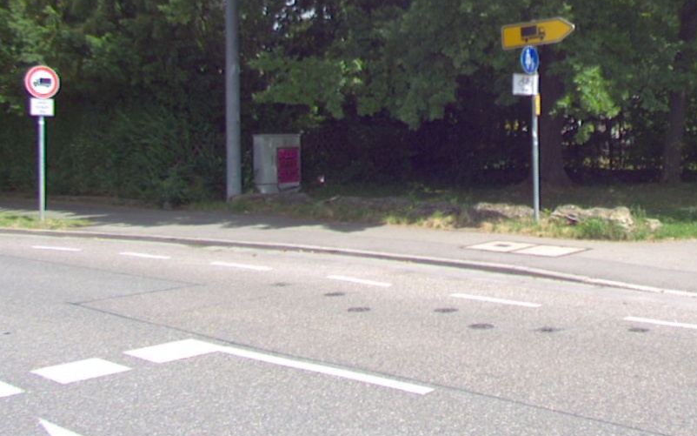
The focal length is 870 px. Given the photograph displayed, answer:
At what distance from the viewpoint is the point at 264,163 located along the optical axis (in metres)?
19.8

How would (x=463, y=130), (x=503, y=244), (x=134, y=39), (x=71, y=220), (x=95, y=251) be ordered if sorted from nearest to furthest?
(x=503, y=244), (x=95, y=251), (x=71, y=220), (x=134, y=39), (x=463, y=130)

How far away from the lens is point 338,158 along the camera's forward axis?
71.9ft

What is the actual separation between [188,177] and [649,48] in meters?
10.0

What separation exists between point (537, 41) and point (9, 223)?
1080cm

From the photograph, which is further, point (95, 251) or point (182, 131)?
point (182, 131)

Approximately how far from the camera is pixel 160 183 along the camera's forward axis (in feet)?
63.2

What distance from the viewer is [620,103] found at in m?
15.2

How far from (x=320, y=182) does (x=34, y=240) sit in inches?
287

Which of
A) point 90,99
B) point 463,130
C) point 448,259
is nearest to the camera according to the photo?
point 448,259

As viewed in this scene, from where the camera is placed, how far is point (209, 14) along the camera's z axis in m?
21.5

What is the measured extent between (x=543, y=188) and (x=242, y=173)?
6.59 meters

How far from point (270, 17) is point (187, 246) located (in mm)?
7431

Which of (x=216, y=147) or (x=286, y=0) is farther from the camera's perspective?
(x=286, y=0)

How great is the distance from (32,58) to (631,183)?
14.0m

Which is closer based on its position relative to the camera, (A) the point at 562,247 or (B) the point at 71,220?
(A) the point at 562,247

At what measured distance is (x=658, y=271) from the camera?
9650 mm

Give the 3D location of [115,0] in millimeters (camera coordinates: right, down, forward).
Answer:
(-5029, -4622, 19322)

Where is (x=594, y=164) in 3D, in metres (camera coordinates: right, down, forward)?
(6.22, -1.29, 21.40)

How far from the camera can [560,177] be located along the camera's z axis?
18.9 metres

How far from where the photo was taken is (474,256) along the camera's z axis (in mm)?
11088

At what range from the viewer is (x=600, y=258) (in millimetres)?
10403

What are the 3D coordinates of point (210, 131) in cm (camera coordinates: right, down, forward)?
(-299, -187, 1956)
